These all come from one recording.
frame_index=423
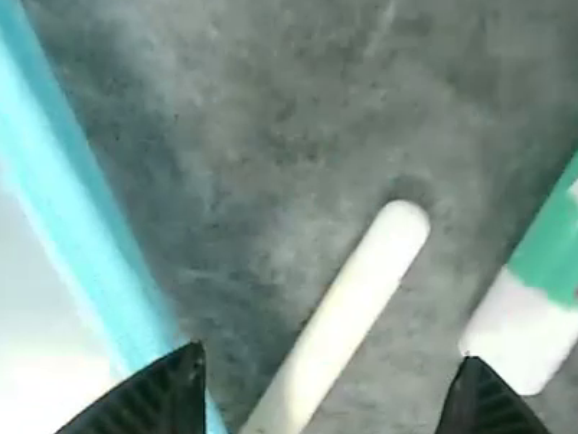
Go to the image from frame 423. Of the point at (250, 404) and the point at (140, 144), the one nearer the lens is the point at (140, 144).
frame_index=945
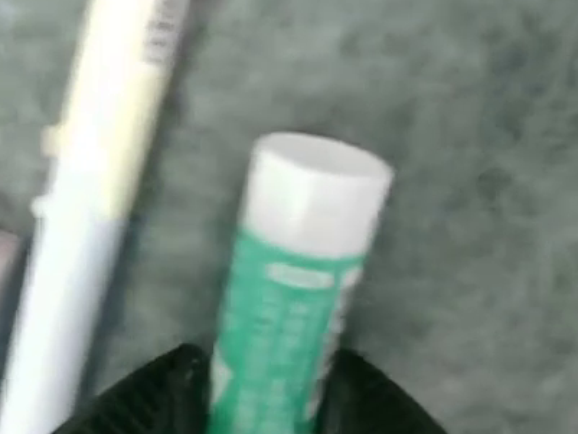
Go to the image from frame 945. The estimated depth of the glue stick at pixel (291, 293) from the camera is 9.6 cm.
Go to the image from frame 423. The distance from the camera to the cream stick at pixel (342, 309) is 14.6 cm.
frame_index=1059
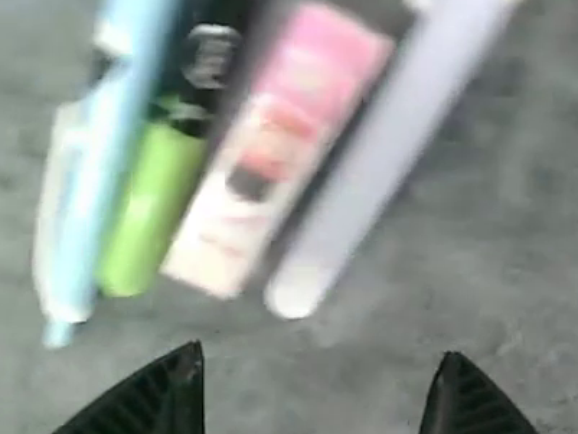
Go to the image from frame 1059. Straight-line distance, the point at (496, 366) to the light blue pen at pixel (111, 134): 10.5 cm.
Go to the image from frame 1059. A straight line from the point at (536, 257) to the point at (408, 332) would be 3.3 cm long.
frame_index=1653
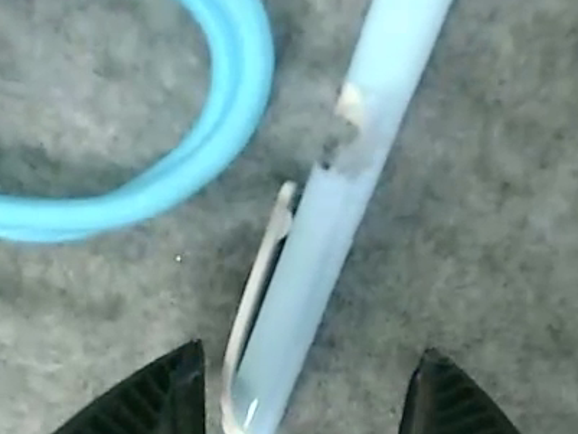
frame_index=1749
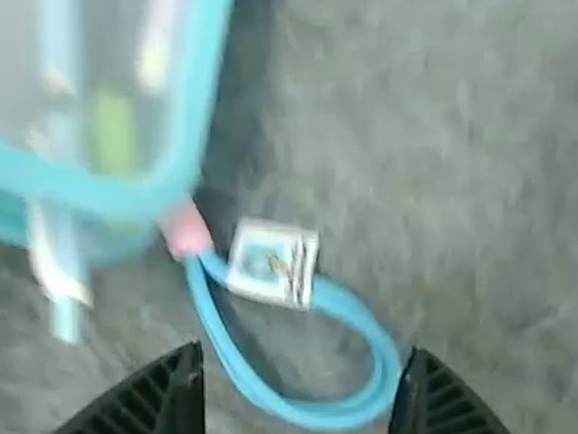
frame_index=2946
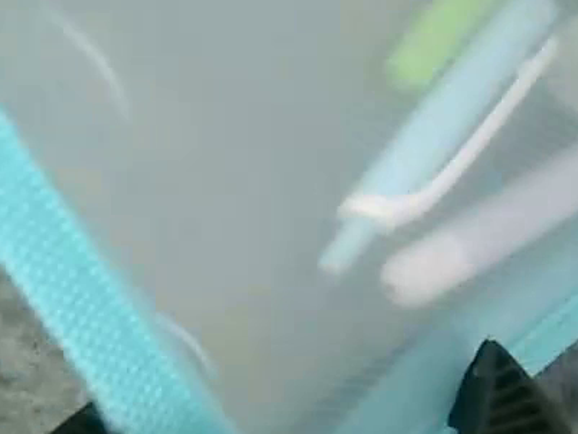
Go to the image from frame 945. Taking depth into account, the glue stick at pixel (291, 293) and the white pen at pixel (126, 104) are 3.6 cm apart.
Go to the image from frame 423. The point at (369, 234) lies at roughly 14.0 cm from the camera.
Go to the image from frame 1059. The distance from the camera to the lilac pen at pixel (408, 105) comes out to 12.7 cm.
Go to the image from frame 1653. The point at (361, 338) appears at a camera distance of 12.2 cm.
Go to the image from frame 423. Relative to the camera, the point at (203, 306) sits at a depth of 15.0 cm.
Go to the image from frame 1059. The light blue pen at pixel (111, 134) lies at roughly 13.5 cm from the camera.
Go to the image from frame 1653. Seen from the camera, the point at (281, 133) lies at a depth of 11.3 cm.
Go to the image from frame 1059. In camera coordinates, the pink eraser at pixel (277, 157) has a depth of 12.7 cm.
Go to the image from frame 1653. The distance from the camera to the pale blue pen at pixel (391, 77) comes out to 10.7 cm.
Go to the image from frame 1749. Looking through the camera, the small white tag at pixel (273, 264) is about 23.0 cm away.
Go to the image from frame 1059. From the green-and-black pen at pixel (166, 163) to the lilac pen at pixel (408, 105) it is 4.9 cm.
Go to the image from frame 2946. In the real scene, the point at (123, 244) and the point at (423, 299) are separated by 7.0 cm, point to point.
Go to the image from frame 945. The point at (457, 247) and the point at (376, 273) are 1.4 cm apart.
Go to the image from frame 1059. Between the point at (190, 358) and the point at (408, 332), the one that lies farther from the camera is the point at (408, 332).
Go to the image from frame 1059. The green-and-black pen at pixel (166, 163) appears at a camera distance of 13.2 cm.
